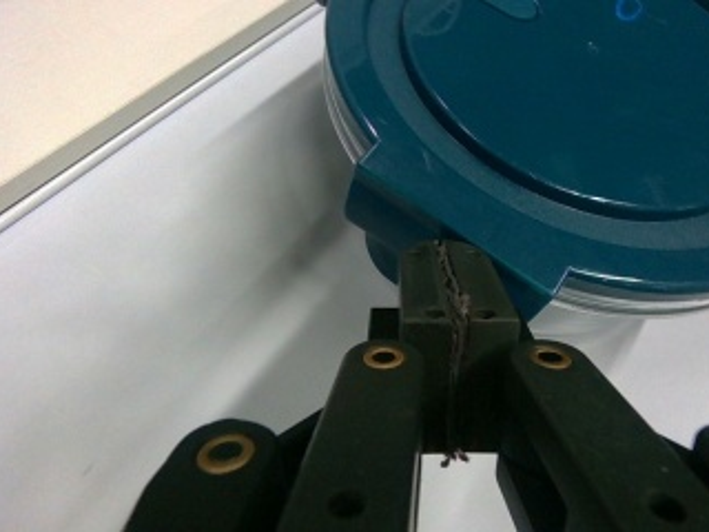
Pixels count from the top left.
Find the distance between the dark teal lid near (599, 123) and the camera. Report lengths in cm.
10.3
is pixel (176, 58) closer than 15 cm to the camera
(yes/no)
No.
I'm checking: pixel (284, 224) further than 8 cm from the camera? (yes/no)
Yes.
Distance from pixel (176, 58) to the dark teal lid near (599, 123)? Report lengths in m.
0.161
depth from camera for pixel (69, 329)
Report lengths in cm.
15.4
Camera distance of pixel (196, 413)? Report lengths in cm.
14.5
